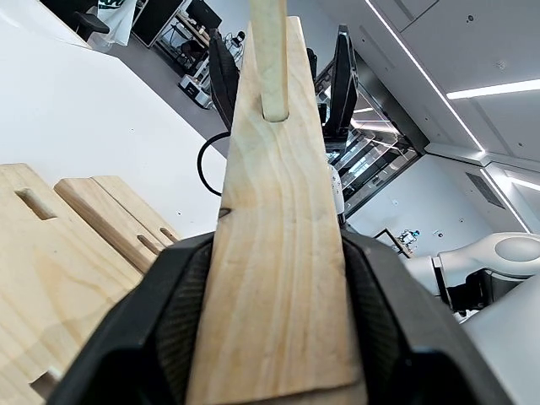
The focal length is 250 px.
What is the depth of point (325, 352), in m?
0.066
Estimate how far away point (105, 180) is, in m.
0.312
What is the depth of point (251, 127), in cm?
11.4
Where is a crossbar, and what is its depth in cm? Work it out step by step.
Pixel: (270, 51)
Endpoints: (257, 61), (287, 60)
Apparent span = √((287 - 257)² + (61 - 60)²) = 30 px
True span ≈ 1.2 cm
Depth = focal length × true span / apparent span = 250 × 1.2 / 30 = 10.0 cm
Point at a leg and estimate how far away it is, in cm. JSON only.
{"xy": [278, 254], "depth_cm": 8.2}
